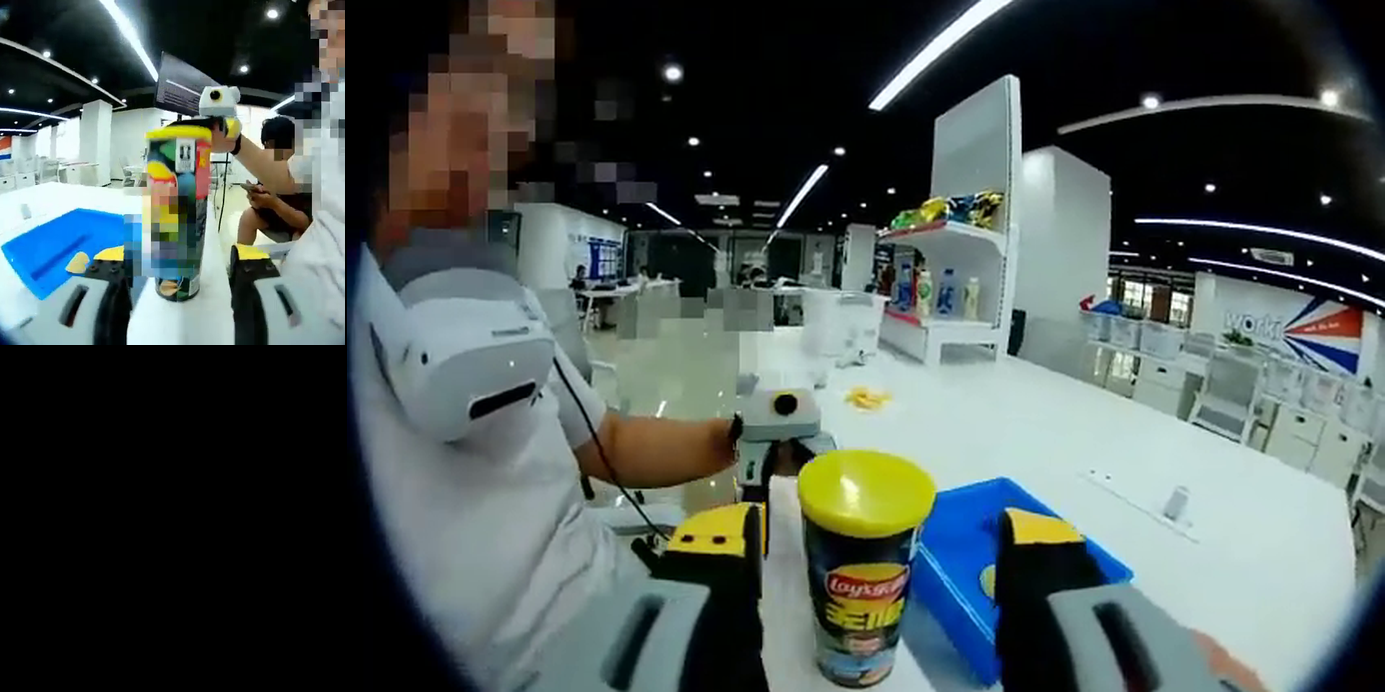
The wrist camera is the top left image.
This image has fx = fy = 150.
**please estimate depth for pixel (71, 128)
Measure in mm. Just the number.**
4402

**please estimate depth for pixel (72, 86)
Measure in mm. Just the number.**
2814

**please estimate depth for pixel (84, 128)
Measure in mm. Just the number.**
3788

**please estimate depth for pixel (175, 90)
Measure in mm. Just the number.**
801

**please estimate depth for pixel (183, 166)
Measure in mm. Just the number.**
116

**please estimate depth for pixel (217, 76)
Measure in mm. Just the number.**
2913

